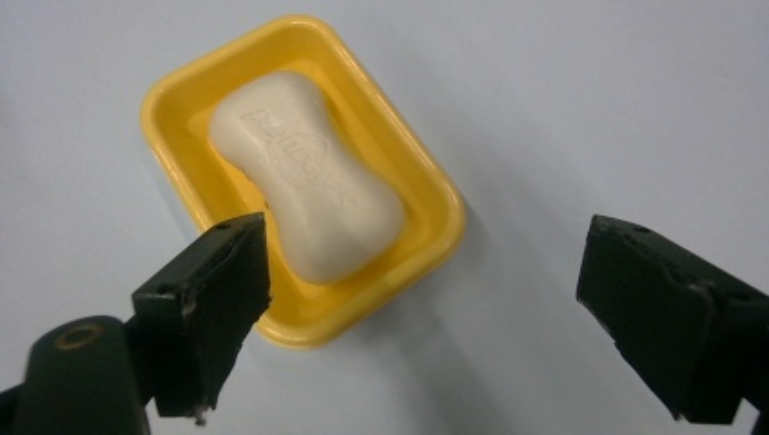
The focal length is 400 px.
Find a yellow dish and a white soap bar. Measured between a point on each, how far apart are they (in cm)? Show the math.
Yellow dish: at (312, 312), depth ≈ 15.3 cm
White soap bar: at (334, 205), depth ≈ 14.6 cm
Difference in the image plane ≈ 4.2 cm
Depth difference = 15.3 − 14.6 = 0.7 cm
Total distance = √(difference in the image plane² + depth difference²) = √(4.2² + 0.7²) = 4.3 cm
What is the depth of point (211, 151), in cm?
18.1
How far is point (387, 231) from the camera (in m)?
0.149
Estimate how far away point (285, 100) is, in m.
0.157
